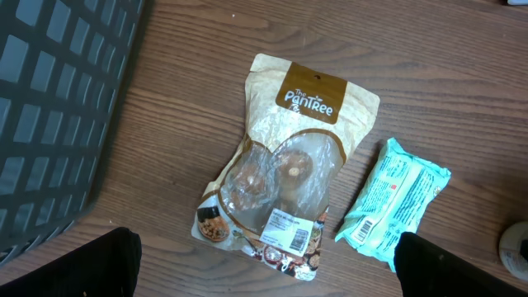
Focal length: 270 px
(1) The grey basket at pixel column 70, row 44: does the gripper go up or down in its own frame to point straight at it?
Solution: up
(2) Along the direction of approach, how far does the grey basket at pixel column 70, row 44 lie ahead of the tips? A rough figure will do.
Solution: about 14 centimeters
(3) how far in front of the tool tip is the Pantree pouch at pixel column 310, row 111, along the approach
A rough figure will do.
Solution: about 20 centimeters
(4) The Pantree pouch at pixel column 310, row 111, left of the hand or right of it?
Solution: right
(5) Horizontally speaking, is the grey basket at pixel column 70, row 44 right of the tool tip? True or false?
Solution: false
